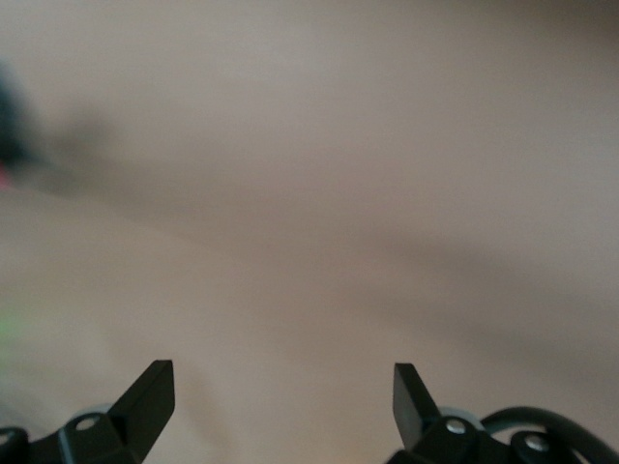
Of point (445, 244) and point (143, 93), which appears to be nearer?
point (445, 244)

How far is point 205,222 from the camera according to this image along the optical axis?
0.630 meters

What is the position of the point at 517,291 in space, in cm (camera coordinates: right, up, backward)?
(30.5, -8.6, -55.1)

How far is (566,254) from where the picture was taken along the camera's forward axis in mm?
527

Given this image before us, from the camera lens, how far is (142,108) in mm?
606

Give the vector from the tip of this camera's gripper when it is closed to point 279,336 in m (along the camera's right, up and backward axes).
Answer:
(-0.047, -0.120, -0.488)

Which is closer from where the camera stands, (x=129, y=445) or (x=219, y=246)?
(x=129, y=445)

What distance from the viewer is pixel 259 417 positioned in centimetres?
69.9

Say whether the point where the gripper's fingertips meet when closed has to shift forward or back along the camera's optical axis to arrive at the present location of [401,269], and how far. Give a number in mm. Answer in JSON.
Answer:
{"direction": "forward", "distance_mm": 415}

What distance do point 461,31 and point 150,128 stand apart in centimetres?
48.9

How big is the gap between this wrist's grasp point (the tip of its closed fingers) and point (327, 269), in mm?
442

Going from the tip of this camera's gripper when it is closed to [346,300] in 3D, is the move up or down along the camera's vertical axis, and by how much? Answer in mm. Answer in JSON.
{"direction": "down", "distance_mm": 49}

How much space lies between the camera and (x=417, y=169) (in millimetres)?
543

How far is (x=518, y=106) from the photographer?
0.501m

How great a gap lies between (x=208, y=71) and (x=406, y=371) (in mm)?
563

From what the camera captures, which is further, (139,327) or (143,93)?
(139,327)

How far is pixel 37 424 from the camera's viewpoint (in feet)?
2.705

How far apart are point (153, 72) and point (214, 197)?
217 millimetres

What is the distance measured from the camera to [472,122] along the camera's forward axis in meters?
0.516

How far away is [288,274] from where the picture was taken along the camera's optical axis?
0.621 meters

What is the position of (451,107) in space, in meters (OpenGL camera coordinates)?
(0.193, 0.175, -0.518)

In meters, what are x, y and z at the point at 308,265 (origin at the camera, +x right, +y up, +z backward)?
(-0.006, -0.052, -0.610)

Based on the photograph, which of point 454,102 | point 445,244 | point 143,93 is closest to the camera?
point 454,102

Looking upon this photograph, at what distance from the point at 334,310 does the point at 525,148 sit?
37.1cm

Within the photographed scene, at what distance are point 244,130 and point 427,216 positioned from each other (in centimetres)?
30.9

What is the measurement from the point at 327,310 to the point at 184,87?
16.71 inches

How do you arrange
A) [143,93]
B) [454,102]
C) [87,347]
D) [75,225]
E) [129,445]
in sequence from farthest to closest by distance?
[87,347] → [75,225] → [143,93] → [454,102] → [129,445]
